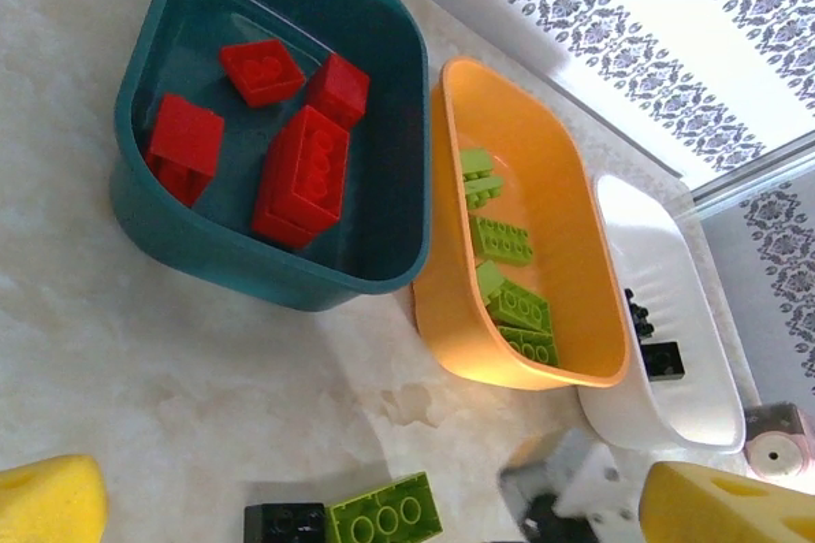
Operator: If you read the photo like a line of Hebrew text, does the white tray near [651, 409] come before or after the middle?
[A] before
[B] after
Robot: [A] before
Operator: If the teal tray near [212, 250] were knocked straight sideways toward the closer of the photo's left and right edges, which edge would it head for, left or right?
[A] left
[B] right
Robot: [A] left
